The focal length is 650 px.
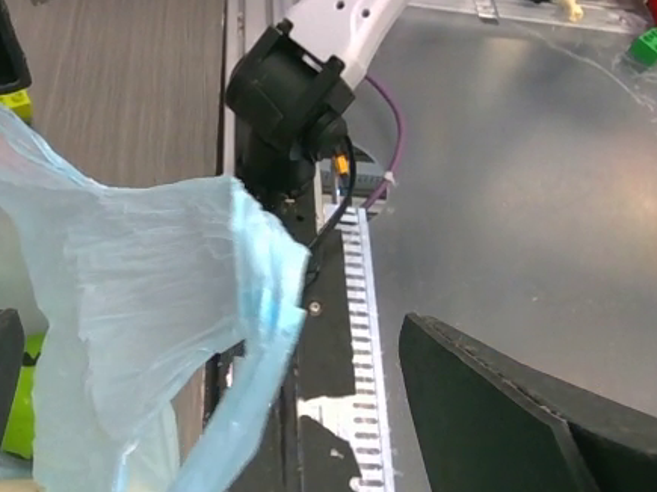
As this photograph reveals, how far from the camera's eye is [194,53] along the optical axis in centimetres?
63.9

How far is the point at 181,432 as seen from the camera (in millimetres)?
456

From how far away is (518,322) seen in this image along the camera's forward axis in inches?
22.82

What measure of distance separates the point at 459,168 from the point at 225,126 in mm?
228

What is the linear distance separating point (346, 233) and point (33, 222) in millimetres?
332

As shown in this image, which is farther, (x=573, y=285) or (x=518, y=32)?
(x=518, y=32)

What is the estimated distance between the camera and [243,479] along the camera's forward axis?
17.73 inches

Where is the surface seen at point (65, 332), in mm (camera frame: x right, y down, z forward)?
(-117, 39, 277)

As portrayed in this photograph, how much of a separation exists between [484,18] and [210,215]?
629mm

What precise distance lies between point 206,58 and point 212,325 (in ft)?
1.543

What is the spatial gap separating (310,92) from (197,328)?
0.855ft

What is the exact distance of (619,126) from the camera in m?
0.742

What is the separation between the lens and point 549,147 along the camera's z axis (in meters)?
0.697

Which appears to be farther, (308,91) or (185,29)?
(185,29)

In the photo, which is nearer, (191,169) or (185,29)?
(191,169)

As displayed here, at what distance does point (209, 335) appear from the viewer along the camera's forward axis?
229 millimetres

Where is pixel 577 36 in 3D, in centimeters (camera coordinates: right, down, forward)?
(28.0, -24.1, 80.1)

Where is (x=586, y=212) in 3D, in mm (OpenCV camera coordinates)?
(240, -32, 665)

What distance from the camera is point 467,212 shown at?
2.055ft

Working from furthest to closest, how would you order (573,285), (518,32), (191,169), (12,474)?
(518,32), (573,285), (191,169), (12,474)

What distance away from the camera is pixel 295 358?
502mm

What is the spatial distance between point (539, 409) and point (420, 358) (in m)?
0.046

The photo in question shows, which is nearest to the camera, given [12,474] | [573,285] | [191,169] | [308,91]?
[12,474]
